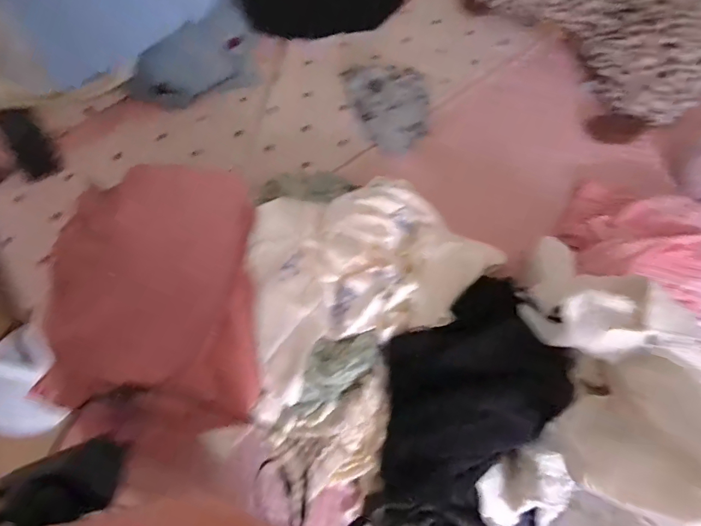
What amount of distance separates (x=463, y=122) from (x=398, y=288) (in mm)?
508

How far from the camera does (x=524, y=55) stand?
1.03 metres

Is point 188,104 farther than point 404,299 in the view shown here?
Yes

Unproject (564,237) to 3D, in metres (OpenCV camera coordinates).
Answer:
(0.430, -0.051, 0.836)

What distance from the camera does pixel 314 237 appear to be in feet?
2.36

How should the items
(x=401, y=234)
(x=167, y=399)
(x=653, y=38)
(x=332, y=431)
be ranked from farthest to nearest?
(x=653, y=38) > (x=401, y=234) > (x=332, y=431) > (x=167, y=399)

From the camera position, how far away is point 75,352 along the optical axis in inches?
24.15

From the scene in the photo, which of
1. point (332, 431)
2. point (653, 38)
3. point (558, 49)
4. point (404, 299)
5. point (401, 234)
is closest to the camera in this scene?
point (332, 431)

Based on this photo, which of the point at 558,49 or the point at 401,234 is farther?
the point at 558,49

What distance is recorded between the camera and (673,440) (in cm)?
52.6

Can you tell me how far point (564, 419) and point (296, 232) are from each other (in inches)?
19.65

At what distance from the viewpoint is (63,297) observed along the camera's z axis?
0.61 m

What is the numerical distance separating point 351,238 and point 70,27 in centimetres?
82.7

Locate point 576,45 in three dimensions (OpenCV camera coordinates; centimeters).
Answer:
(53.1, -51.1, 97.7)

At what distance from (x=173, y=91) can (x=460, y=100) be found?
67.4 centimetres

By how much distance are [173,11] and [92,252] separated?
2.418ft

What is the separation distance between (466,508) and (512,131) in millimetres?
812

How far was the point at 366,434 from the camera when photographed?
2.214 ft

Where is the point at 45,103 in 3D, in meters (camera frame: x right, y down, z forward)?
(-0.660, -0.344, 0.899)

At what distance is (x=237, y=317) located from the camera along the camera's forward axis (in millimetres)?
629

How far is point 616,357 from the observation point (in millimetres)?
594

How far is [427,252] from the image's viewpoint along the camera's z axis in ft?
2.53

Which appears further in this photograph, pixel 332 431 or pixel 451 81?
pixel 451 81
